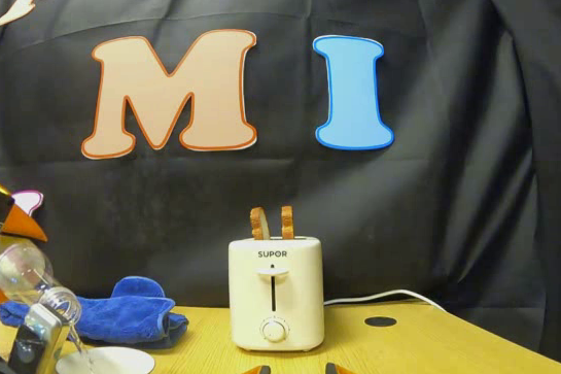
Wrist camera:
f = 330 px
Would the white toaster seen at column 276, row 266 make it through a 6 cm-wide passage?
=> No.
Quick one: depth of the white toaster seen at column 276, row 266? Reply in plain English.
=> The range from the camera to the white toaster seen at column 276, row 266 is 40.9 cm.
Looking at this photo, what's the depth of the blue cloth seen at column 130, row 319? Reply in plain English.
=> The blue cloth seen at column 130, row 319 has a depth from the camera of 41.4 cm.
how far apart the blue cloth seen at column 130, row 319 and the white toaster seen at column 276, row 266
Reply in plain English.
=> Going straight from the blue cloth seen at column 130, row 319 to the white toaster seen at column 276, row 266 covers 23.8 cm.
